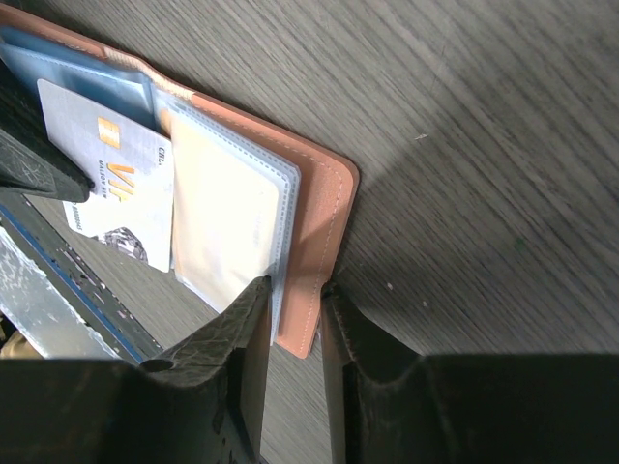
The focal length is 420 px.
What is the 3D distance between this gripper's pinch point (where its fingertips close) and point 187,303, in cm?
10.5

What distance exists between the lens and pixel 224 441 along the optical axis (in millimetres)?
62

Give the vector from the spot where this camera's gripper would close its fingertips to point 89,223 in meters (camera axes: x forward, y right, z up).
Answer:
(0.045, -0.098, 0.024)

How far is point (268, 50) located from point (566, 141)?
2.87 inches

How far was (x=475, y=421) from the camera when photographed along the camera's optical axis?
0.031 m

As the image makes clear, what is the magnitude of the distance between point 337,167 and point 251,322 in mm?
46

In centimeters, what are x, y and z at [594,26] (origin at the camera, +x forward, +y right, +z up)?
(6.9, 4.7, 3.4)

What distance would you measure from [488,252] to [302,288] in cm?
6.7

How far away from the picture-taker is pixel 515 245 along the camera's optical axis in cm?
9.9

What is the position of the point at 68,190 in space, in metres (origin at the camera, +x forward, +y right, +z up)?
(0.170, -0.099, 0.017)

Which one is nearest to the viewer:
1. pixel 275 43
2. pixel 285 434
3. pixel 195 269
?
pixel 275 43

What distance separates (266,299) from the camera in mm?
126

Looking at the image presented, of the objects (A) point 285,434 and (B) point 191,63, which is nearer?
(B) point 191,63

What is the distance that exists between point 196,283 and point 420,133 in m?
0.121

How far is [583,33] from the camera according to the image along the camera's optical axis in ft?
0.232

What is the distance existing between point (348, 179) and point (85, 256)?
24.7 centimetres

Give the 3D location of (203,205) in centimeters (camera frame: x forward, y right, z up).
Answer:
(14.4, -3.7, 0.9)

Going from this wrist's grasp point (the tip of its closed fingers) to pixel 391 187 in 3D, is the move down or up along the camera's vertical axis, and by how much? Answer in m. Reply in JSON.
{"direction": "up", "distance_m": 0.032}

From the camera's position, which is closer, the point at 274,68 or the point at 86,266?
the point at 274,68

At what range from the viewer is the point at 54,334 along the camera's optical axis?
0.523 m

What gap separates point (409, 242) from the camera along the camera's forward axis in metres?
0.117

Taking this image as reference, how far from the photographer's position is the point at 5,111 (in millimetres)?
149

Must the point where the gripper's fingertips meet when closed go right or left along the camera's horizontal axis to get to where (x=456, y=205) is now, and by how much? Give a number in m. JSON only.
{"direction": "right", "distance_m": 0.041}

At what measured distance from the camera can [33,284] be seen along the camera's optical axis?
429mm

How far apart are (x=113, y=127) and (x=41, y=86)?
3.4cm

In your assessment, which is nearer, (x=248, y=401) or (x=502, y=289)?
(x=248, y=401)

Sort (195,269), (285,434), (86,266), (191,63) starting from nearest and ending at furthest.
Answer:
(191,63) < (195,269) < (285,434) < (86,266)
